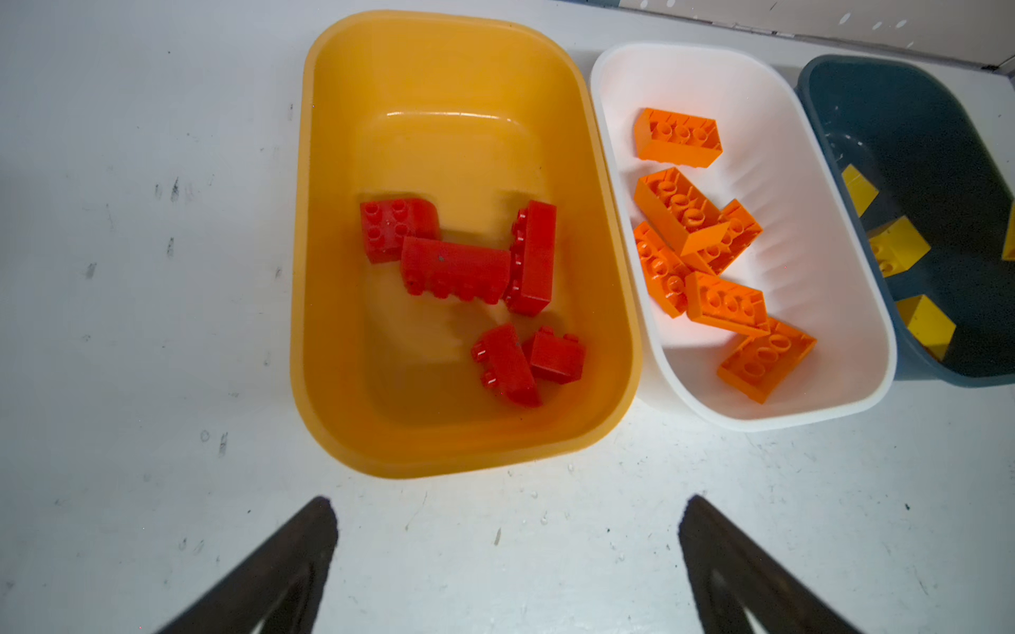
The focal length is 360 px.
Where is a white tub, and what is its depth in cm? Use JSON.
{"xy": [805, 262], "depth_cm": 25.4}
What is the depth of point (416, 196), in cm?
25.1
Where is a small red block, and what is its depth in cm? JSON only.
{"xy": [555, 355], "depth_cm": 20.5}
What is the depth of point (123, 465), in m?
0.183
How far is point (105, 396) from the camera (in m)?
0.189
